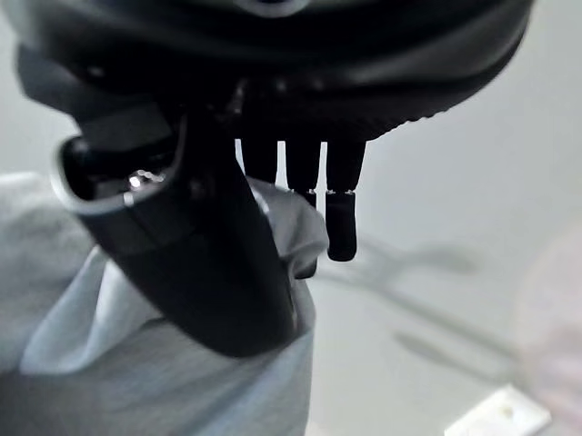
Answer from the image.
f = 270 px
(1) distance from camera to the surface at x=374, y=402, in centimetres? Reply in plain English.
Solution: Maybe 48.1 centimeters.
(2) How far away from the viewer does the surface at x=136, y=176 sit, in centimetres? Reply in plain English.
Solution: The depth is 6.2 centimeters.
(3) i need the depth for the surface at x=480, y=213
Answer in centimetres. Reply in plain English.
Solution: Estimated at 38.0 centimeters.
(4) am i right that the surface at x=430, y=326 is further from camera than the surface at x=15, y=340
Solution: Yep.
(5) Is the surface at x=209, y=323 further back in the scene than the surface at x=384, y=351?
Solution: Nope.
